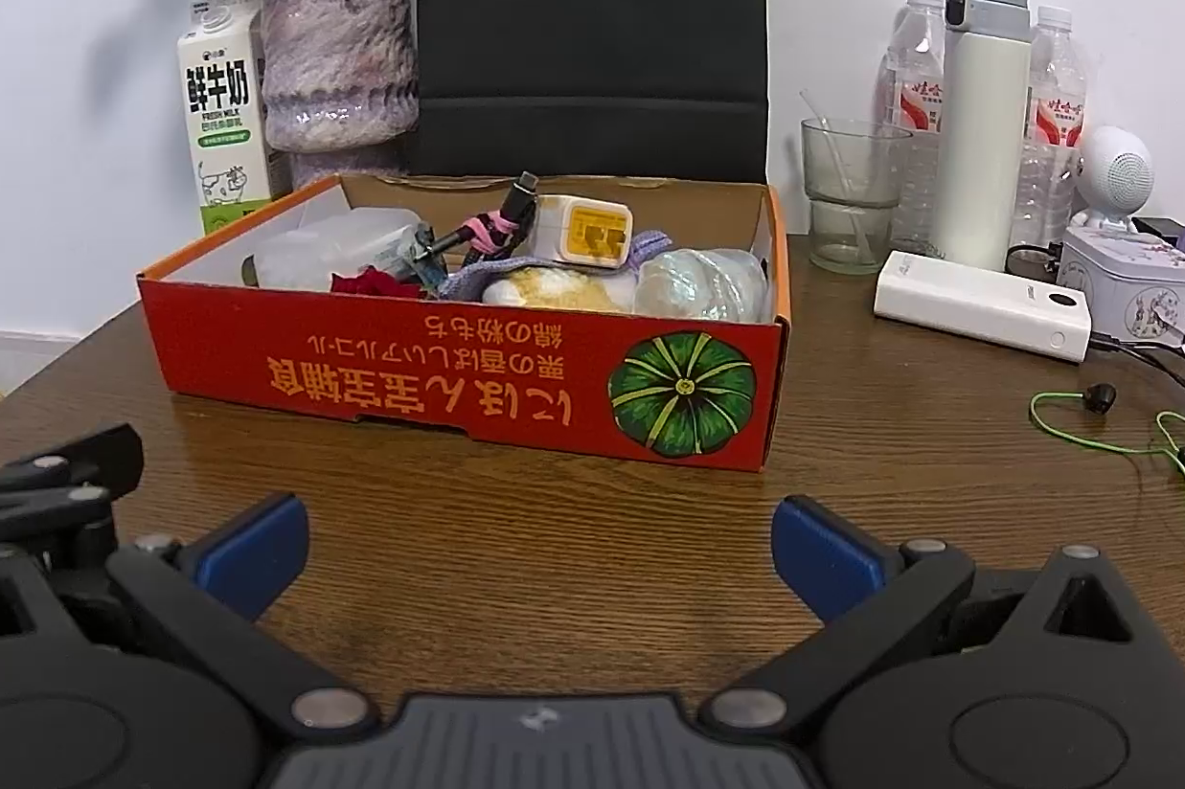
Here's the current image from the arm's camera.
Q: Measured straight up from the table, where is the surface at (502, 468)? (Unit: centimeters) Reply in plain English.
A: Its height is 0.0 cm.
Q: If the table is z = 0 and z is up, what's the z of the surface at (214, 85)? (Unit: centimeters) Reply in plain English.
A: Its height is 15.5 cm.
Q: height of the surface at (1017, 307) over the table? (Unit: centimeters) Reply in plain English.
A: Its height is 2.7 cm.
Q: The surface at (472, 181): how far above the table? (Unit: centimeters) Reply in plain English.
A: Its height is 6.6 cm.
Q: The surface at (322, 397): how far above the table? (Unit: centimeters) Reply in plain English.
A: Its height is 1.6 cm.
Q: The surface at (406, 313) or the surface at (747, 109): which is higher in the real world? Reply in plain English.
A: It's the surface at (747, 109).
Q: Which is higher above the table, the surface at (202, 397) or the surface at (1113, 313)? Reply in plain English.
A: It's the surface at (1113, 313).
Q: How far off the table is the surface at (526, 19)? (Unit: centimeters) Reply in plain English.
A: It's 18.2 cm up.
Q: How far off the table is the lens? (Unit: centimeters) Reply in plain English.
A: It's 18.5 cm up.
